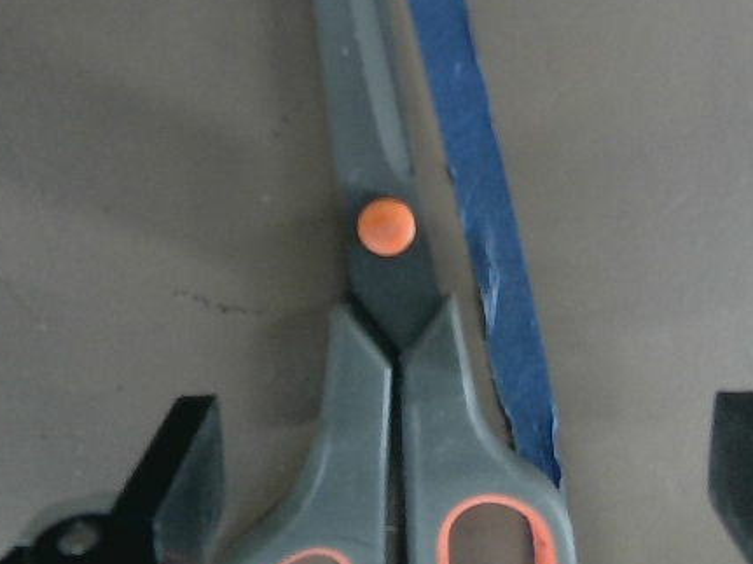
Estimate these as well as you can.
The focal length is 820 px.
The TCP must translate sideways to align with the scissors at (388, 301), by 1.5 centimetres left.
